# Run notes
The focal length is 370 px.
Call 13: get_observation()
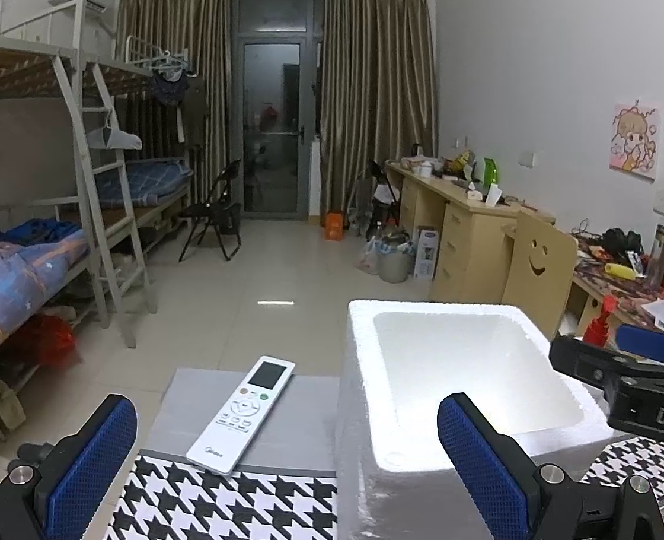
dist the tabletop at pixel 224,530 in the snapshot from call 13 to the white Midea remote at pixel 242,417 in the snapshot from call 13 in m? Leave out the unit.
0.13
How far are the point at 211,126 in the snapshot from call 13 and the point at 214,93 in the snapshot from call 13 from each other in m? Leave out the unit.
0.35
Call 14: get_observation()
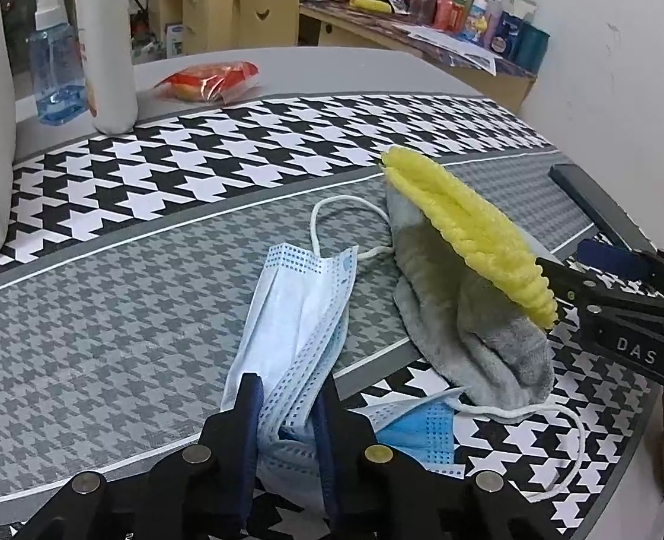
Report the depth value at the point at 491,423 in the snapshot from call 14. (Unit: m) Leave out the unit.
0.14
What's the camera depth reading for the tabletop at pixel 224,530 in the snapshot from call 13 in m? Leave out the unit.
0.25
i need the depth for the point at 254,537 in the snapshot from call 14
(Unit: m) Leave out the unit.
0.09
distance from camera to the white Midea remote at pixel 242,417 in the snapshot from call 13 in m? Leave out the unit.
0.36
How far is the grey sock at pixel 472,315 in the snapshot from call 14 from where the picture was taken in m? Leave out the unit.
0.14
